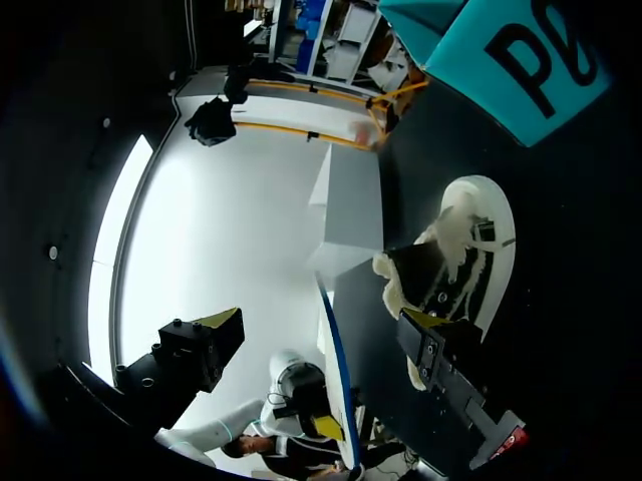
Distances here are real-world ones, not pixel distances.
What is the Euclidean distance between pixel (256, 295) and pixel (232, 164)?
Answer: around 1.23 m
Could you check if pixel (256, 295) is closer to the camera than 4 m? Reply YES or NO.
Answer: YES
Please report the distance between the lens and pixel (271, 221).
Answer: around 1.77 m
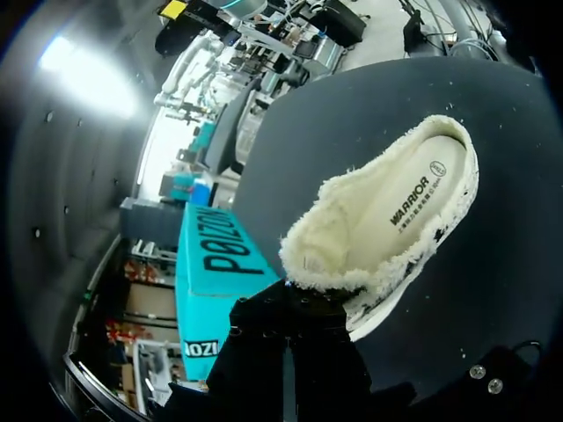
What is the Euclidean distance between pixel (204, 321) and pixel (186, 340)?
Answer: around 0.06 m
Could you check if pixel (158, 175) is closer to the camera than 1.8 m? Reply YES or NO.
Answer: NO
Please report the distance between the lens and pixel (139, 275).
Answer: around 2.66 m
